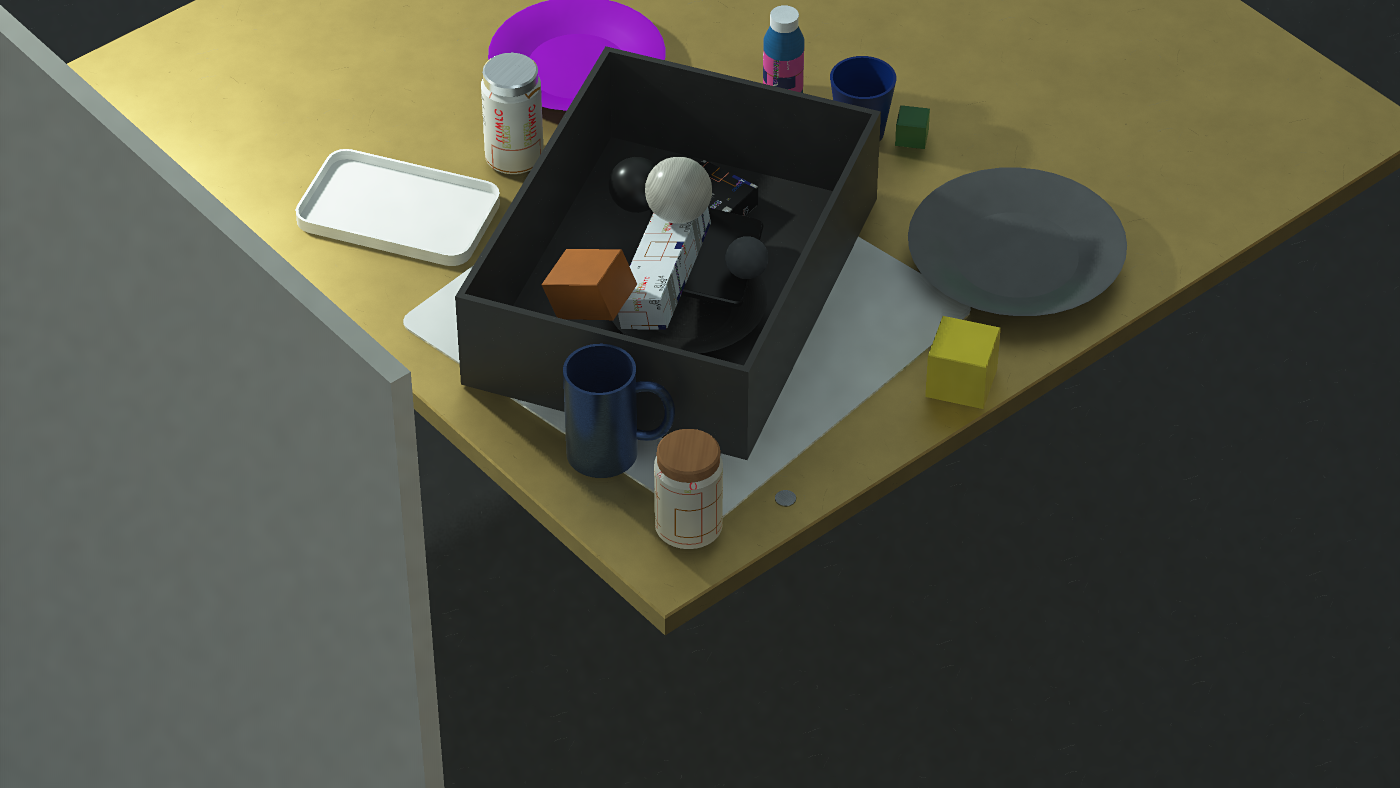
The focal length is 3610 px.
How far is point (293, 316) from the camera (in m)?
2.95
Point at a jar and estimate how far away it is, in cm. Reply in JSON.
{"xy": [688, 489], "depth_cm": 334.5}
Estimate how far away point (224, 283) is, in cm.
303.7
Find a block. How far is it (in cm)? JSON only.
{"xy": [962, 362], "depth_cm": 350.8}
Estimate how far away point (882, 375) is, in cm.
357.4
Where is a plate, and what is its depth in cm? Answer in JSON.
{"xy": [1017, 241], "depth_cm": 370.9}
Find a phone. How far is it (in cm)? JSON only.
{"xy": [712, 260], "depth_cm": 362.6}
